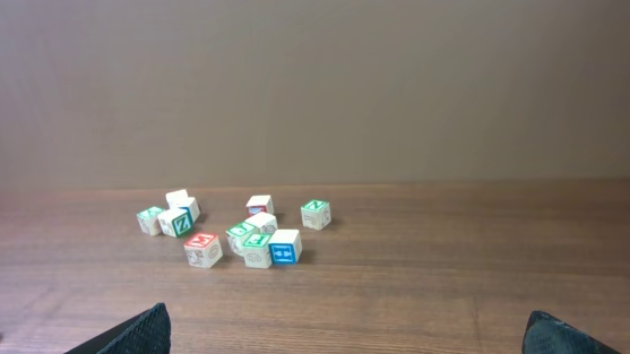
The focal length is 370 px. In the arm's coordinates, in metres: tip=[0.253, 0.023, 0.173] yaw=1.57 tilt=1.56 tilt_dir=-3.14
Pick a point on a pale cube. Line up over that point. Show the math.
Pale cube: at (256, 245)
Going straight down, the gripper lands: below the picture
Offset right in the picture ≈ -0.120 m
Offset up in the picture ≈ 0.288 m
Picture right, in the arm's axes = (cos(yaw), sin(yaw)) = (cos(1.57), sin(1.57)) = (0.001, 1.000)
Picture up, in the arm's axes = (-sin(yaw), cos(yaw)) = (-1.000, 0.001)
Move = offset right × picture right + offset up × picture up = -0.120 × (0.001, 1.000) + 0.288 × (-1.000, 0.001) = (-0.288, -0.120) m
New position = tip + move = (0.253, 0.023) + (-0.288, -0.120) = (-0.035, -0.097) m
Distance to move = √((-0.288)² + (-0.120)²) = 0.312 m
Lined up already (within 0.02 m)? 0.312 ≥ 0.02, so no
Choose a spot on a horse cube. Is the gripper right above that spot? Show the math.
Horse cube: at (286, 245)
Going straight down, the gripper lands: below the picture
Offset right in the picture ≈ -0.084 m
Offset up in the picture ≈ 0.290 m
Picture right, in the arm's axes = (cos(yaw), sin(yaw)) = (cos(1.57), sin(1.57)) = (0.001, 1.000)
Picture up, in the arm's axes = (-sin(yaw), cos(yaw)) = (-1.000, 0.001)
Move = offset right × picture right + offset up × picture up = -0.084 × (0.001, 1.000) + 0.290 × (-1.000, 0.001) = (-0.290, -0.084) m
New position = tip + move = (0.253, 0.023) + (-0.290, -0.084) = (-0.037, -0.061) m
Distance to move = √((-0.290)² + (-0.084)²) = 0.302 m
Lined up (within 0.02 m)? 0.302 ≥ 0.02, so no
